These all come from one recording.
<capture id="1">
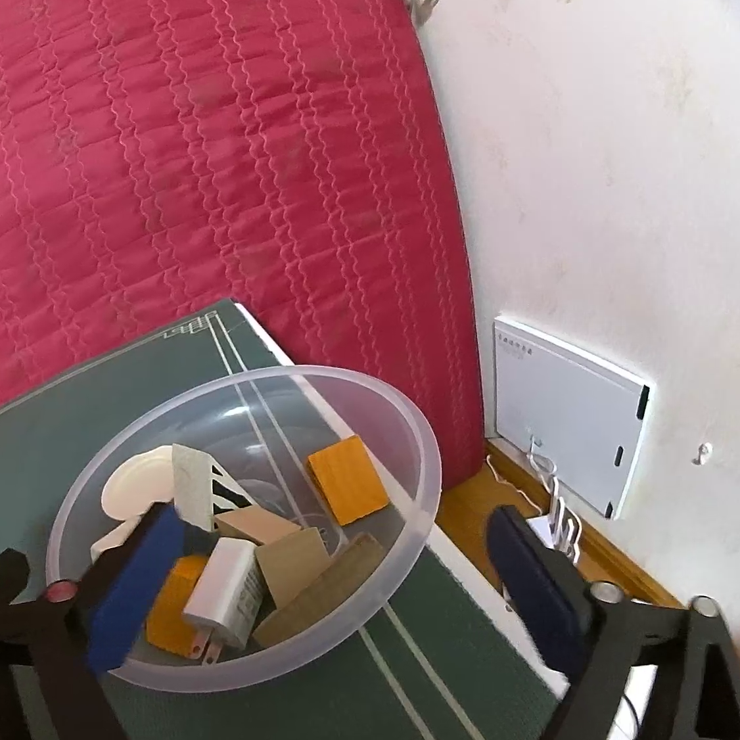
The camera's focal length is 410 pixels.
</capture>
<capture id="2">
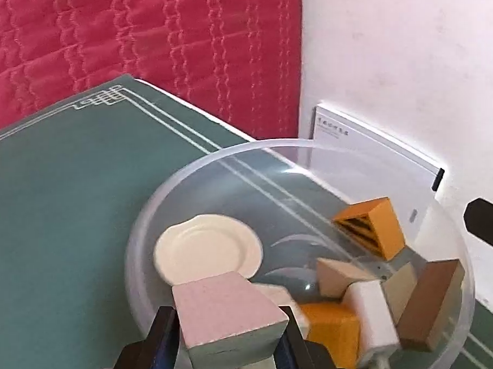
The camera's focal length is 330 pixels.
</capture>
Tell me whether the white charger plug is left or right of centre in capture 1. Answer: left
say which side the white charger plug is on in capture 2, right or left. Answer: right
